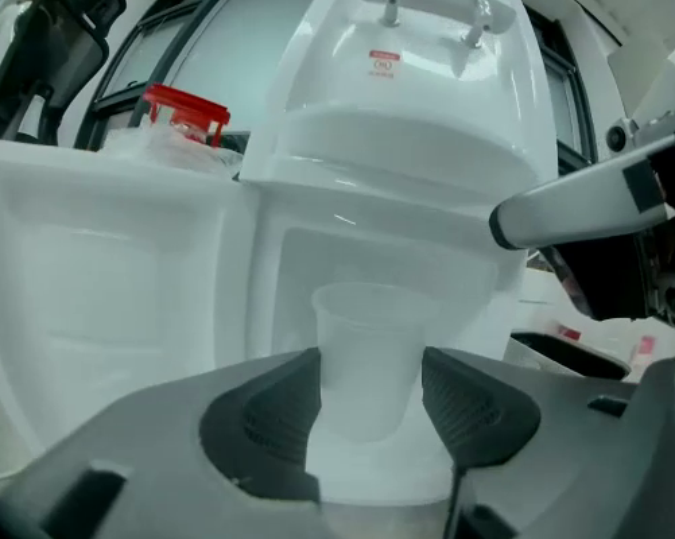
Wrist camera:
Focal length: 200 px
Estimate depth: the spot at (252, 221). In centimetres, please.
18 cm
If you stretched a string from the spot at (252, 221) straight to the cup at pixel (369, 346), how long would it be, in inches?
6 in
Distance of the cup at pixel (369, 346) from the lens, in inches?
3 in
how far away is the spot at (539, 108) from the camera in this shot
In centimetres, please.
11 cm
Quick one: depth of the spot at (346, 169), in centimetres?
14 cm
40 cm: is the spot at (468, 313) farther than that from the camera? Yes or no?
no
